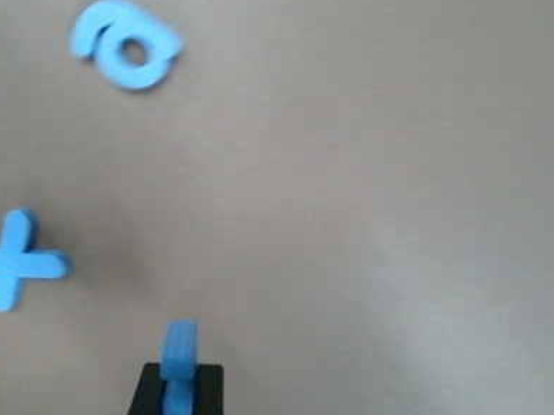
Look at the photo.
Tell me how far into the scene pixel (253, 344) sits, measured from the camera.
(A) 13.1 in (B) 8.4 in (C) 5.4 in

B

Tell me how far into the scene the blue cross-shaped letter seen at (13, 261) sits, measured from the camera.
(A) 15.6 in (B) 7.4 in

B

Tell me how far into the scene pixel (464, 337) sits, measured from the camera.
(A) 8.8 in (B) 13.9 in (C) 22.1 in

A

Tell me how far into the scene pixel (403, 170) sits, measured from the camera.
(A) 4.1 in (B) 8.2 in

B

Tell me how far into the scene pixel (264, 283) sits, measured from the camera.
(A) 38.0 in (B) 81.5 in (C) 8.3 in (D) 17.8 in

C

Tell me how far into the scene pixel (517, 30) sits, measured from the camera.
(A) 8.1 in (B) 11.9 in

A

